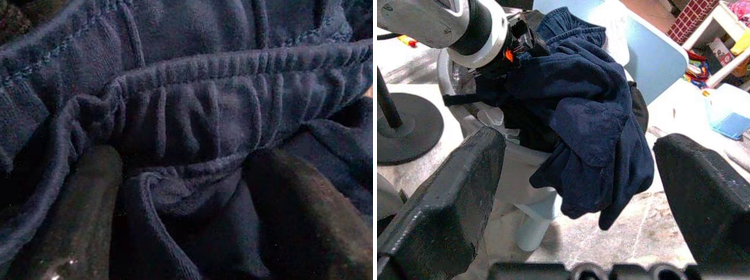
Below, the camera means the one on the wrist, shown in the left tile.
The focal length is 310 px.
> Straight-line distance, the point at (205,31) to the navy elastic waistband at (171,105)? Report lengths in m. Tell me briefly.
Going straight from the point at (205,31) to the navy elastic waistband at (171,105) covers 0.03 m.
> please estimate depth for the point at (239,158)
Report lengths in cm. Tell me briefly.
The point at (239,158) lies at roughly 11 cm from the camera.
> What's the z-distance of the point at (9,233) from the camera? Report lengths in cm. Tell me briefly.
The estimated depth of the point at (9,233) from the camera is 6 cm.
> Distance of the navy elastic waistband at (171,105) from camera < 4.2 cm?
no
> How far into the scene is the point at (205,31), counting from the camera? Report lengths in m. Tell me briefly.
The distance from the camera to the point at (205,31) is 0.11 m.
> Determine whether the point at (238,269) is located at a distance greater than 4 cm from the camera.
yes
